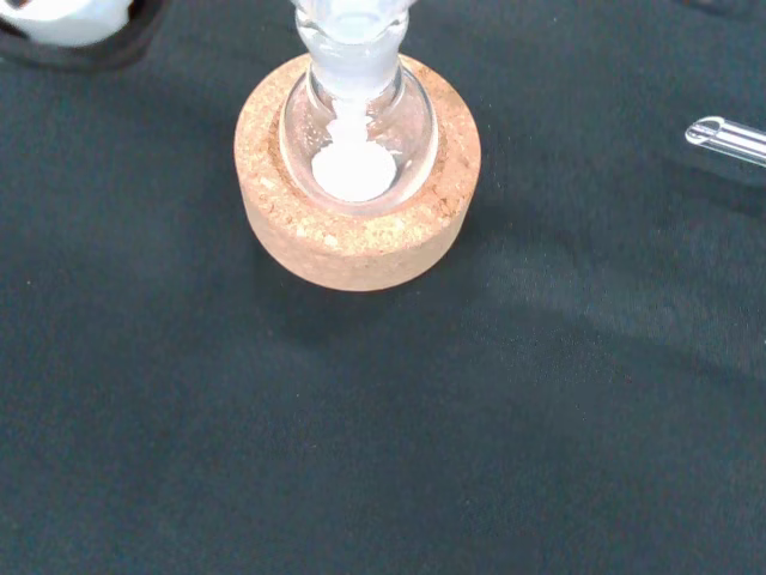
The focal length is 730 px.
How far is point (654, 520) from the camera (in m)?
0.224
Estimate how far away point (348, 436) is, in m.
0.225
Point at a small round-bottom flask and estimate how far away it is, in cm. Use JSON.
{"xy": [357, 122], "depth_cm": 21.0}
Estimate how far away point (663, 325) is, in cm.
25.0
